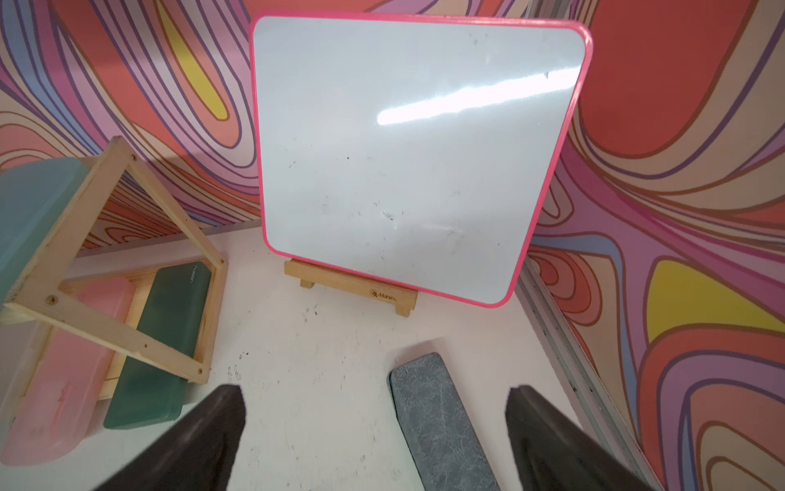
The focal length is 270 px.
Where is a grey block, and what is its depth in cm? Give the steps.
Location: (445, 449)
Edge pixels: (408, 446), (469, 419)
Size in pixels = √((469 - 408)² + (446 - 419)²) = 67 px
Actual size ≈ 7.1 cm
Distance from the camera = focal length · actual size / size in pixels = 270 · 7.1 / 67 = 28.6 cm
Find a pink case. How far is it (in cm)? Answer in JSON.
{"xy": [55, 411], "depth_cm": 31.3}
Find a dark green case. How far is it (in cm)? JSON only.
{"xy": [148, 397], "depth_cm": 31.2}
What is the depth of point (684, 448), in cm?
26.3
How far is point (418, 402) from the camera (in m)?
0.308
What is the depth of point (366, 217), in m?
0.349
